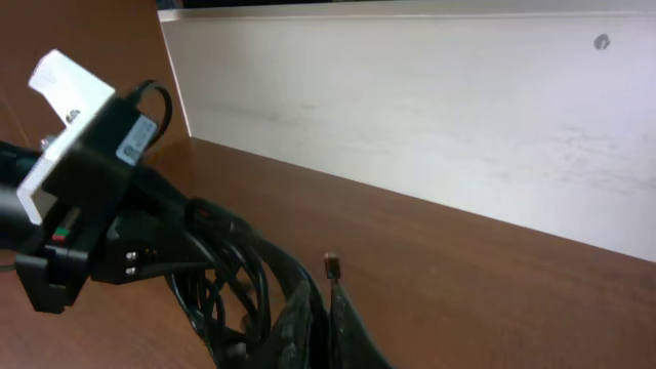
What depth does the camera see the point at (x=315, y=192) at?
Somewhere near 79.2 cm.
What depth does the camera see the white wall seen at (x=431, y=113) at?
Somewhere near 64.3 cm.
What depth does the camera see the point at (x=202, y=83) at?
Somewhere near 99.1 cm.
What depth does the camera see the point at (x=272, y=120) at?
Somewhere near 89.5 cm.
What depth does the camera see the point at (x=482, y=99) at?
Somewhere near 58.0 cm.
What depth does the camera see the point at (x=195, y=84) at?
Somewhere near 101.0 cm.
